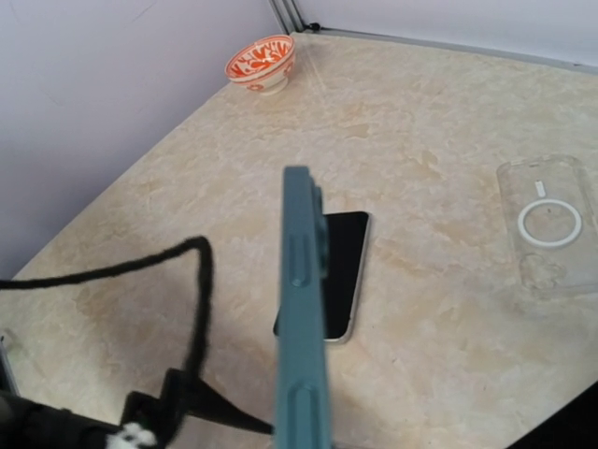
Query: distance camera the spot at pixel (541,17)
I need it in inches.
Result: 20.3 inches.
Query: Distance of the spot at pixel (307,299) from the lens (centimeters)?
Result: 8.6 centimeters.
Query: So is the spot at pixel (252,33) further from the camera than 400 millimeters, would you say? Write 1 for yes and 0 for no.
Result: 1
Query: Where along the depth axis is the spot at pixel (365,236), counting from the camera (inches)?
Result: 17.7 inches.
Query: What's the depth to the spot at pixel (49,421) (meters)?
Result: 0.246 meters.
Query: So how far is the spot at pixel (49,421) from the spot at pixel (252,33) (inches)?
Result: 30.2 inches.
